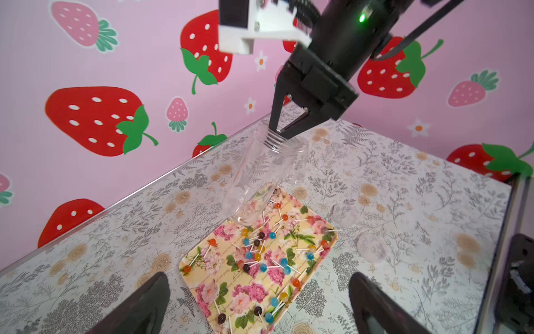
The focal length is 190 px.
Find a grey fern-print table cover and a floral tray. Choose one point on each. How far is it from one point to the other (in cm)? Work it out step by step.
Grey fern-print table cover: at (432, 208), depth: about 43.8 cm
Floral tray: at (219, 283), depth: about 36.9 cm
Offset across the image: about 50.3 cm
Depth offset = 43.8 - 36.9 = 6.9 cm
Distance = sqrt(offset across the image^2 + depth offset^2) = sqrt(50.3^2 + 6.9^2) = 50.8 cm
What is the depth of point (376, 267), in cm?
36.5
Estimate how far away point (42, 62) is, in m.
0.338
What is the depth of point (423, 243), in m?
0.388
